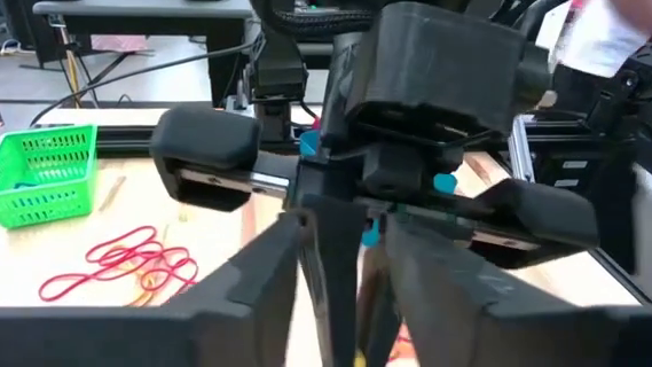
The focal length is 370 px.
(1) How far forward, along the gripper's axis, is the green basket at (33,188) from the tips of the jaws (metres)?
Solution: 0.264
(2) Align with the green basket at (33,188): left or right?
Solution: left
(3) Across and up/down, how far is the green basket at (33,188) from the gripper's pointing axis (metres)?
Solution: left by 0.308, down by 0.104
